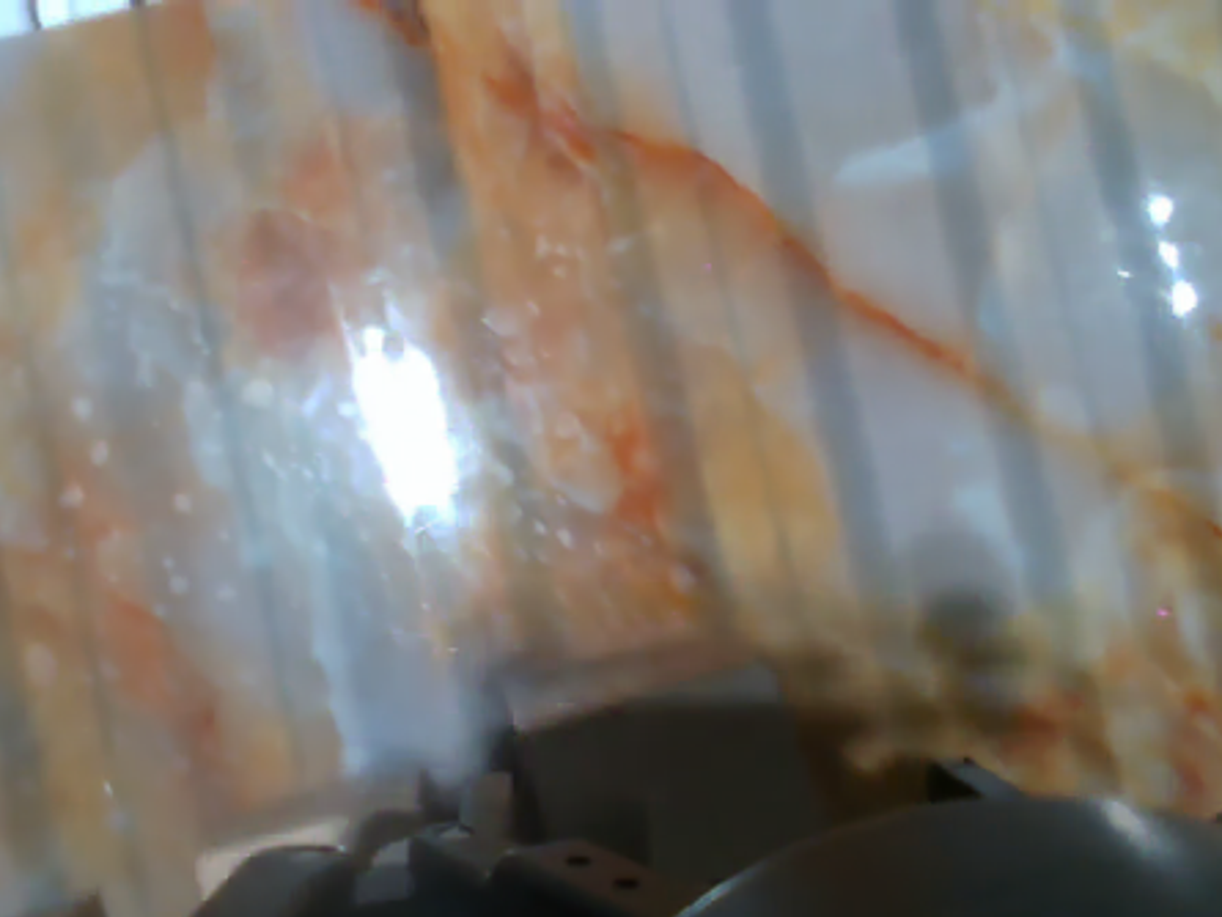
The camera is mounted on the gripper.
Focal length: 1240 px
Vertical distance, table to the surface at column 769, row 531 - 0.0 inches
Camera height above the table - 12.8 inches
